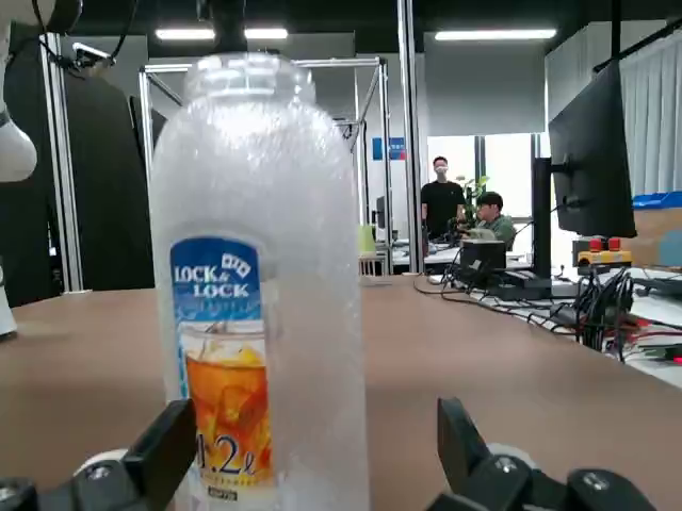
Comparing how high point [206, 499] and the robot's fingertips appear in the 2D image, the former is lower.
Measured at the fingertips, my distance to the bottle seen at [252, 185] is 8cm.
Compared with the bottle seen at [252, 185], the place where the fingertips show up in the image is lower.
